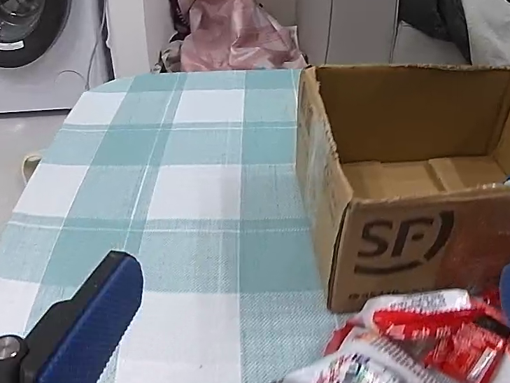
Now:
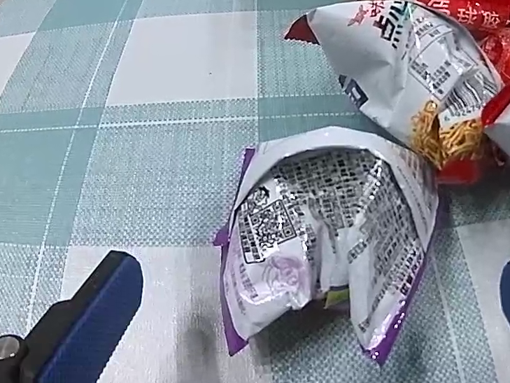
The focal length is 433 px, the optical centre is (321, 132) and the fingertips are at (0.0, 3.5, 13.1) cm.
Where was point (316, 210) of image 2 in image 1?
out of view
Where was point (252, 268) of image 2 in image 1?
out of view
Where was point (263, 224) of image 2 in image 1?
out of view
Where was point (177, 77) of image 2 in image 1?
[173, 366]
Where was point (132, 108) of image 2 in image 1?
out of view
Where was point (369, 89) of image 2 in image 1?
out of view
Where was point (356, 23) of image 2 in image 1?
out of view
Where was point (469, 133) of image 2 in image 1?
out of view
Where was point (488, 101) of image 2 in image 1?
out of view
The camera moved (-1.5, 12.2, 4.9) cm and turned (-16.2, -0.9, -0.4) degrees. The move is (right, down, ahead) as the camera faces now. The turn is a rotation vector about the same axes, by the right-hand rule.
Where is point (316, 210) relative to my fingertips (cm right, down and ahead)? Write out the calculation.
Same point in image 1: out of view, so can't triangulate
Depth ≈ 14.2 cm
Right of the camera = (x − centre x) × depth ÷ focal length = (316 − 321) × 14.2 ÷ 433 = -0.2 cm
Down from the camera = (y − centre y) × depth ÷ focal length = (210 − 132) × 14.2 ÷ 433 = 2.6 cm
Offset = (right, down, depth) − fingertips = (-0.2, 2.6, 14.2) − (0.0, 3.5, 13.1) = (-0.2, -0.9, 1.1) cm
If I closed now, would that point be between the fingertips? maybe
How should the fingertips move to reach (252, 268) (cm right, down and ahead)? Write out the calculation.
Same point in image 1: out of view, so can't triangulate
Depth ≈ 13.8 cm
Right of the camera ≈ -2.3 cm
Down from the camera ≈ 4.5 cm
Offset = (right, down, depth) − fingertips = (-2.3, 4.5, 13.8) − (0.0, 3.5, 13.1) = (-2.3, 1.0, 0.7) cm
If I closed now, would that point be between the fingertips? maybe
